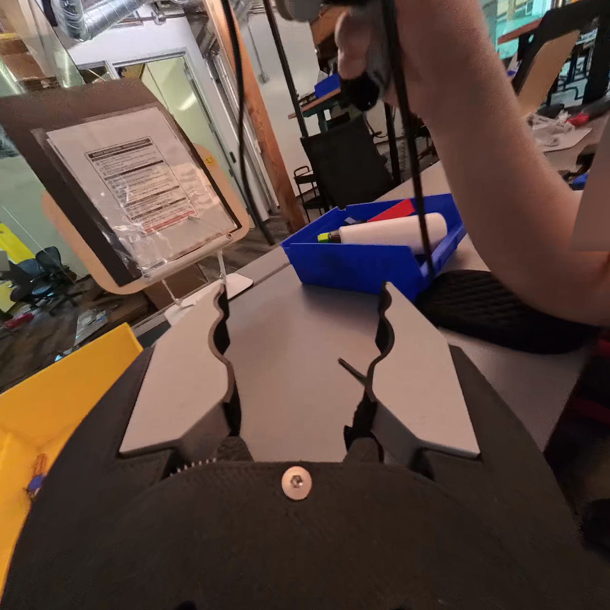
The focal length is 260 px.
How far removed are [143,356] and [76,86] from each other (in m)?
0.790

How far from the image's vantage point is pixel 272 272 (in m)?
0.697

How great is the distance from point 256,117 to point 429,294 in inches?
125.84

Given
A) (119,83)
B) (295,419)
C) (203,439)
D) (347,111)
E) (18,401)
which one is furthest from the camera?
(347,111)

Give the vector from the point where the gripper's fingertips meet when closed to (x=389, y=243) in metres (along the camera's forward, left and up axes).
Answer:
(0.305, -0.152, 0.096)

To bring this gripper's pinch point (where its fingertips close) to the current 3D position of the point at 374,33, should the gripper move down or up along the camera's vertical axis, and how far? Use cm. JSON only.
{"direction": "up", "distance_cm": 17.0}

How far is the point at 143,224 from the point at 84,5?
3608 millimetres

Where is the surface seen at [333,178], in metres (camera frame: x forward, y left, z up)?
(1.127, -0.125, 0.559)

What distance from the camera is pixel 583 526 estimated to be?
0.177m

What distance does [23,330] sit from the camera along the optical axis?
13.284 ft

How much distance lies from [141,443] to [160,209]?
1.949 feet

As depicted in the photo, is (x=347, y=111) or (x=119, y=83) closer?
(x=119, y=83)

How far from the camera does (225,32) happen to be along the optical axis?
2422 mm

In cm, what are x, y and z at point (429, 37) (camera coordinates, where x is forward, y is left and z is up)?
(16.4, -8.0, 17.1)

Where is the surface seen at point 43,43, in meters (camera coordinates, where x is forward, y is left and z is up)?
(2.151, 2.199, 2.199)

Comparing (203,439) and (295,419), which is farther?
(295,419)

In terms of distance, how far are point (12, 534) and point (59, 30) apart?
4190 millimetres

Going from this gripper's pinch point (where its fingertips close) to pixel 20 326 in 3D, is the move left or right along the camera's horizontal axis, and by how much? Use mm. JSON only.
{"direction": "left", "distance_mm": 4853}

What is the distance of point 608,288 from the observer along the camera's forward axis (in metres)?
0.240

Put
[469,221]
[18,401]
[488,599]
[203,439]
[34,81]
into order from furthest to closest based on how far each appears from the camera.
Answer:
1. [34,81]
2. [18,401]
3. [469,221]
4. [203,439]
5. [488,599]

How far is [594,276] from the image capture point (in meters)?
0.240

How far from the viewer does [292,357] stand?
0.391m

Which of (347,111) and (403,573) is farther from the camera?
(347,111)

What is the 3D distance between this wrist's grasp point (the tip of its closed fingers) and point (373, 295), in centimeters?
33.0

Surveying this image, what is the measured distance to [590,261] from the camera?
23.5 cm

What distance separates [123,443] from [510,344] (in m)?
0.354

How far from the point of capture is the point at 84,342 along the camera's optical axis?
8.318ft
